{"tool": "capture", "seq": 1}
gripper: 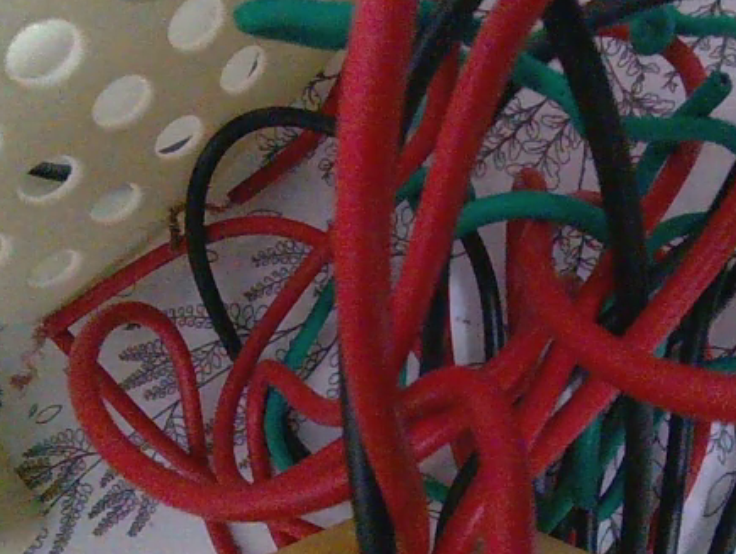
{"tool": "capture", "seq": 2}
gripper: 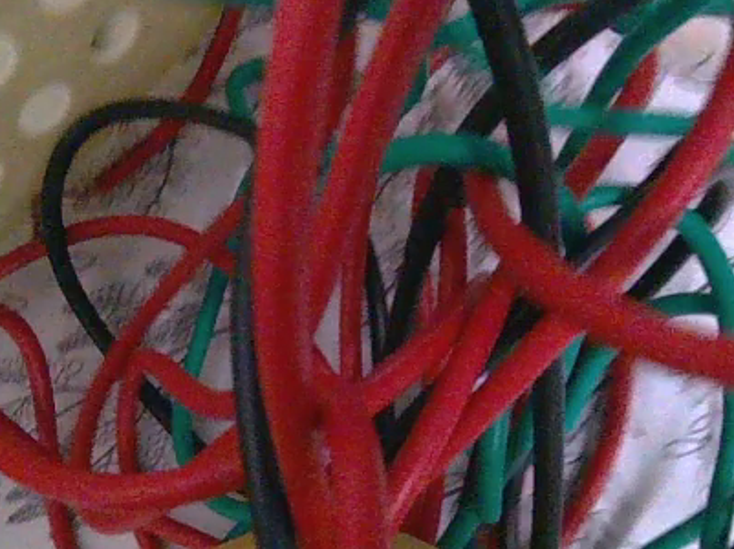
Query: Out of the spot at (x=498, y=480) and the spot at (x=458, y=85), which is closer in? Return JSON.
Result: {"answer": "spot at (x=498, y=480)"}
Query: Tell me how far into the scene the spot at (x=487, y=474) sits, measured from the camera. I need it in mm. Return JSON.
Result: {"answer_mm": 92}
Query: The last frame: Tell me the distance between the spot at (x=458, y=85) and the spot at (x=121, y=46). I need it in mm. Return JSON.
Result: {"answer_mm": 54}
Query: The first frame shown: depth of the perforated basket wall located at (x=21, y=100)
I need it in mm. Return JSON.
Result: {"answer_mm": 78}
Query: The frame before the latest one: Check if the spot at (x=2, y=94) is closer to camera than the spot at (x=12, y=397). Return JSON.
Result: {"answer": true}
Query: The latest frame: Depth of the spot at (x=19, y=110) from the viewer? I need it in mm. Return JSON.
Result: {"answer_mm": 95}
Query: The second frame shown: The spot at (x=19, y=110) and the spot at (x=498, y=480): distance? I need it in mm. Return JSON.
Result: {"answer_mm": 81}
